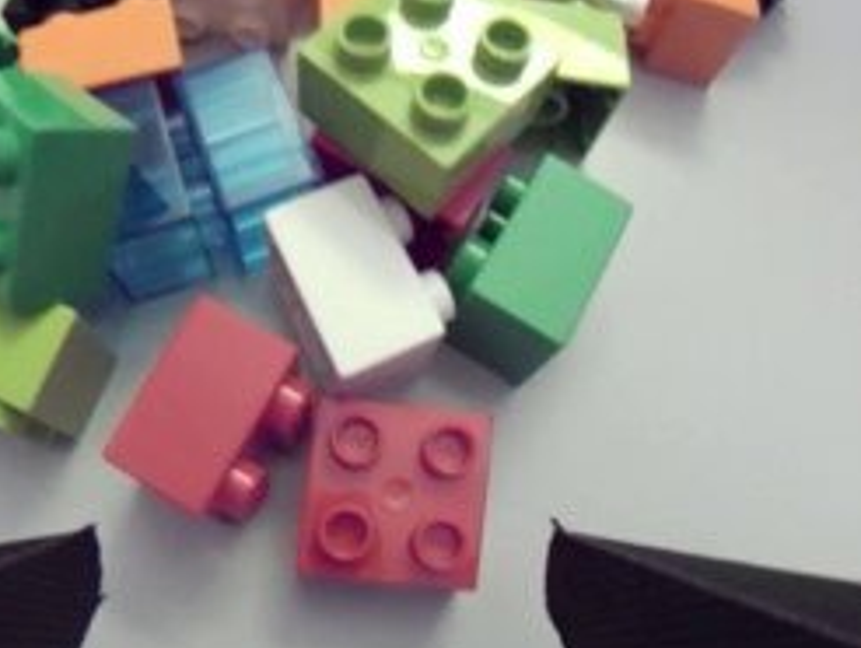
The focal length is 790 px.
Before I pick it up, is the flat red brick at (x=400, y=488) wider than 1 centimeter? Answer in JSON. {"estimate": true}
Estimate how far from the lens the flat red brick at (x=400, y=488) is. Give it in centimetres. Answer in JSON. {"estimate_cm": 13.3}
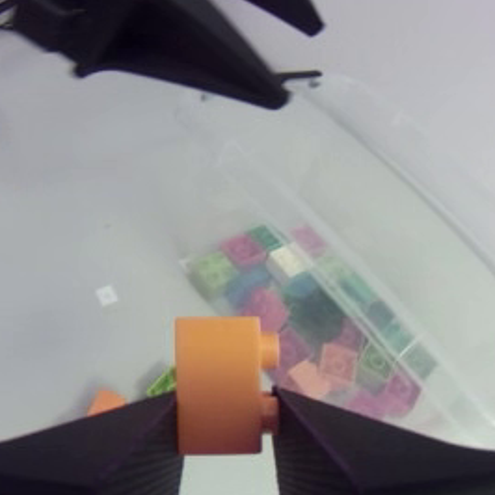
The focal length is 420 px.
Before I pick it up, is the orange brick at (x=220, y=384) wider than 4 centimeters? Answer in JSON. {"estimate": false}
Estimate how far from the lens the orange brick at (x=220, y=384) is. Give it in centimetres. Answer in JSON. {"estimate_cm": 9.2}
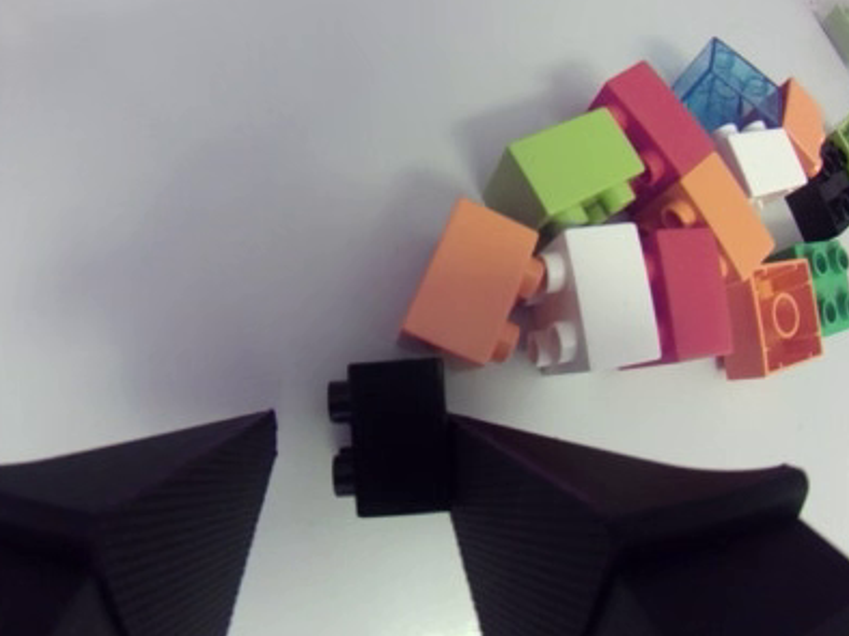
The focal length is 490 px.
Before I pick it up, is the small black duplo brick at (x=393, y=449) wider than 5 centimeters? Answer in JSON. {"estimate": false}
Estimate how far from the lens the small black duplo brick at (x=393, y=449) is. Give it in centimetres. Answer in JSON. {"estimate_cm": 9.3}
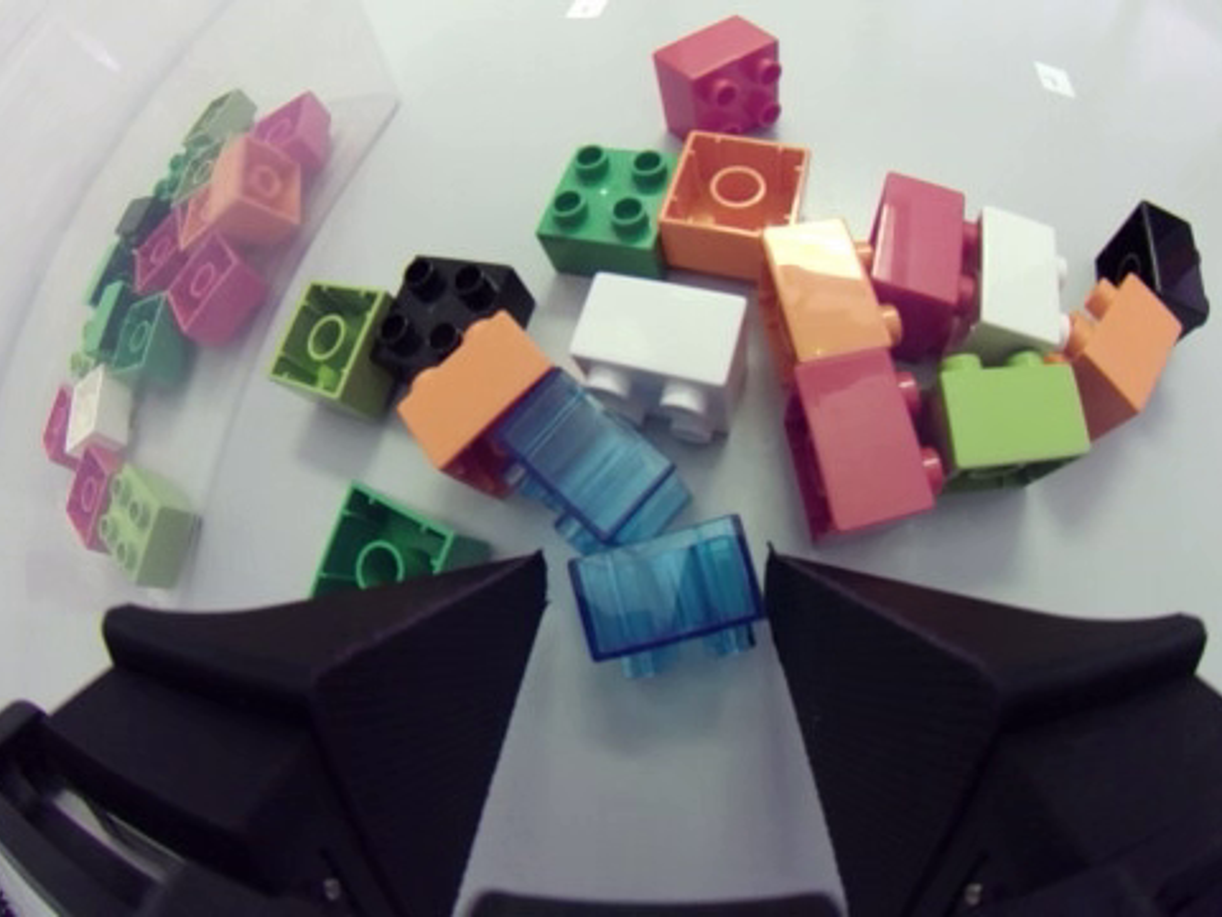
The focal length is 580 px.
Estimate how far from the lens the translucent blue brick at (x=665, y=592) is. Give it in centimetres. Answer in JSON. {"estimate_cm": 10.2}
